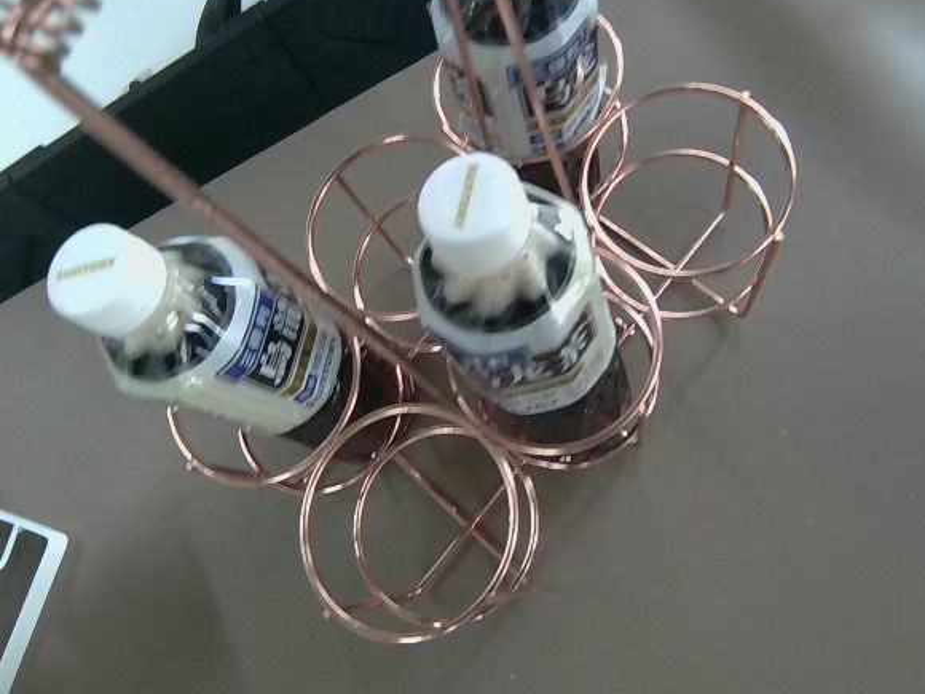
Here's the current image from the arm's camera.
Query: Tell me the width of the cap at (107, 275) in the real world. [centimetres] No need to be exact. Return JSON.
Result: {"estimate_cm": 4}
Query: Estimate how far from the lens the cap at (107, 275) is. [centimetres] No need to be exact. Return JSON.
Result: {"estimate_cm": 25}
